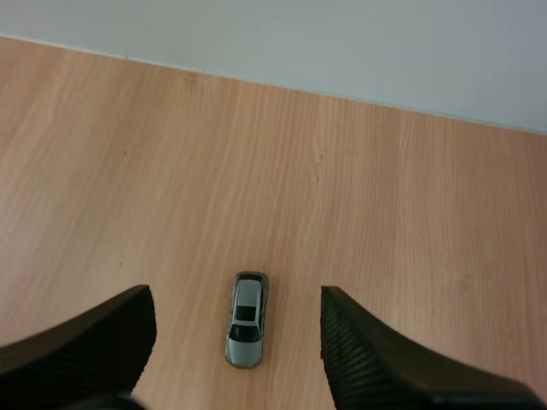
depth from camera for the little grey car at pixel (246, 320)
[1] 23.2 cm
[2] 73.6 cm
[3] 41.3 cm
[1] 23.2 cm
does the camera sit more than 20 cm from the spot at pixel (208, 55)
[1] Yes
[2] No
[1] Yes
Say which is more distant from the camera: the spot at pixel (442, 336) or the spot at pixel (114, 139).
[1] the spot at pixel (114, 139)
[2] the spot at pixel (442, 336)
[1] the spot at pixel (114, 139)
How far back from the lens is the spot at pixel (189, 109)?
[1] 31.7 cm
[2] 18.2 cm
[1] 31.7 cm
Find the distance between the spot at pixel (367, 219) and the camera.
[1] 6.3 cm
[2] 17.3 cm
[3] 10.5 cm
[4] 28.6 cm
[4] 28.6 cm
Checking: how far is the spot at pixel (165, 44) from my camera right now?
[1] 161.6 cm
[2] 93.1 cm
[3] 30.9 cm
[4] 53.6 cm
[3] 30.9 cm
What's the range from the camera to the spot at pixel (358, 67)?
[1] 29.6 cm
[2] 50.5 cm
[3] 10.2 cm
[4] 17.4 cm
[1] 29.6 cm
